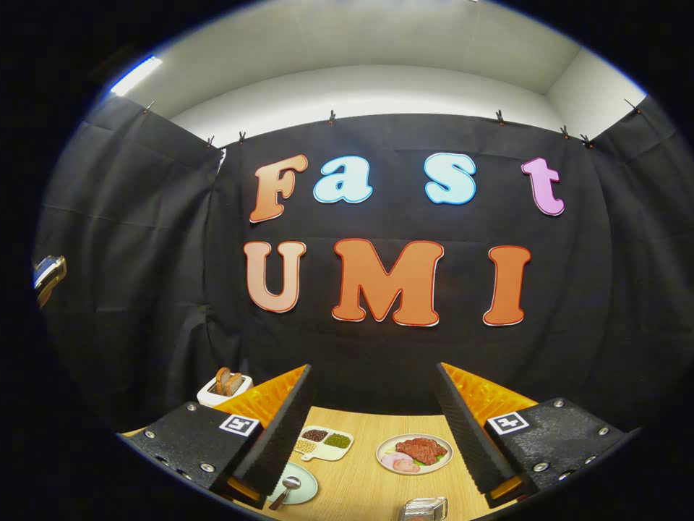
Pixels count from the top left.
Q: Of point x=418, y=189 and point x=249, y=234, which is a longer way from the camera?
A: point x=249, y=234
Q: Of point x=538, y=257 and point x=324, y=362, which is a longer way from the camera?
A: point x=324, y=362
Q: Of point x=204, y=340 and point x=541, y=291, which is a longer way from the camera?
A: point x=204, y=340
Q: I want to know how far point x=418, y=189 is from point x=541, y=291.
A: 570 mm
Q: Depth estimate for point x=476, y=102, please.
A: 735 mm
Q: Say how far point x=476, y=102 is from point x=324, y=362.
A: 1448 mm
